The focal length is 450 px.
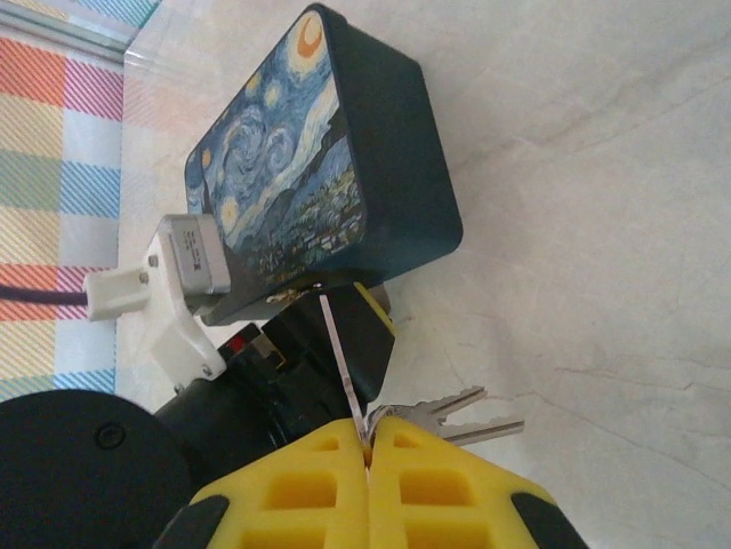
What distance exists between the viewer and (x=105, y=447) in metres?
0.103

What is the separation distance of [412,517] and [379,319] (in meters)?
0.176

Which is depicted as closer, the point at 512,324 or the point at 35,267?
the point at 512,324

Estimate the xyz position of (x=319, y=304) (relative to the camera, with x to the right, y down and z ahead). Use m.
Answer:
(-0.019, 0.013, 0.209)

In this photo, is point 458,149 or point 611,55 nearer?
point 611,55

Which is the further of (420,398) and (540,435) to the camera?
(420,398)

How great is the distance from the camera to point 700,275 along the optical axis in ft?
0.536

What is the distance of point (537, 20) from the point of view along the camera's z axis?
213 mm

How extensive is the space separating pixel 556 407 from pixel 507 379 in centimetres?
2.6

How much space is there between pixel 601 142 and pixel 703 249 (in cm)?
5.9

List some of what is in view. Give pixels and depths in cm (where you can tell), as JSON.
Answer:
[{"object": "key", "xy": [340, 355]}, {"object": "Starry Night tin", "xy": [343, 149], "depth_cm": 19.9}]

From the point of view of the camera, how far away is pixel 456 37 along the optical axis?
0.247 m

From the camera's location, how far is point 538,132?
0.210 m

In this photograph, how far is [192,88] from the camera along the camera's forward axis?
52.2cm

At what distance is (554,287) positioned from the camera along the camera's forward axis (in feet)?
0.666

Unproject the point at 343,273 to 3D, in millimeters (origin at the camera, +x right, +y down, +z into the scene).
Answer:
(-9, -1, 232)

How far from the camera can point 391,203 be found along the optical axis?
19.8 cm

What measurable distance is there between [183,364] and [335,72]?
0.481 feet
